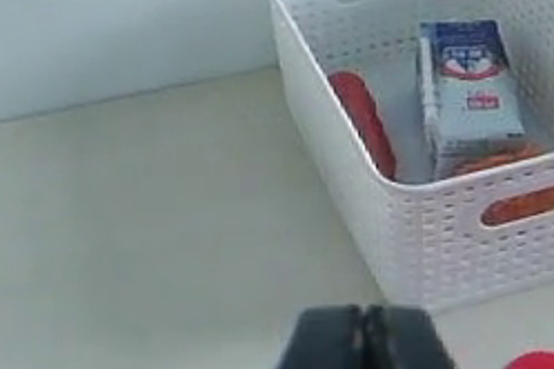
Question: Suppose the small carton at x=466, y=78 gets flicked horizontally so it leaves the picture as soon as possible. Does it go left or right?
Answer: right

Question: Gust hitting the small carton at x=466, y=78 on its outward-facing side: would it move right or left in the photo?
Answer: left

